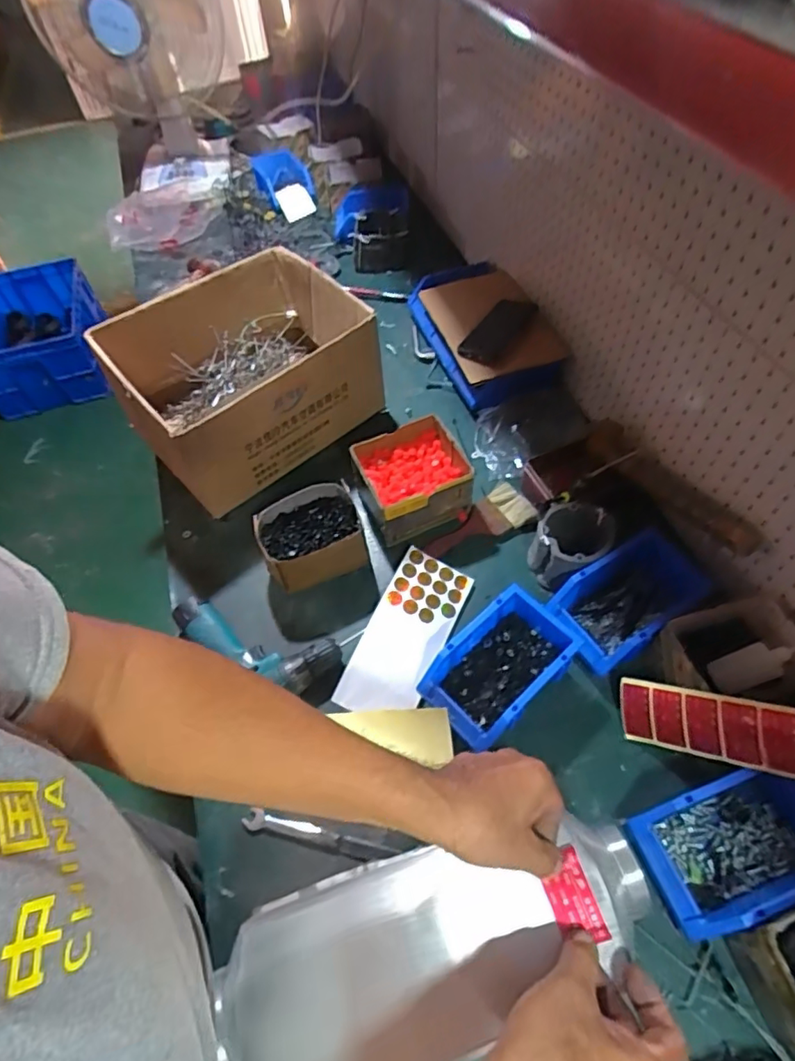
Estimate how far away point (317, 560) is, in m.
0.773
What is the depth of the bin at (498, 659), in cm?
69.4
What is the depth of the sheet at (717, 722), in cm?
60.8
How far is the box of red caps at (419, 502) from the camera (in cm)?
85.3
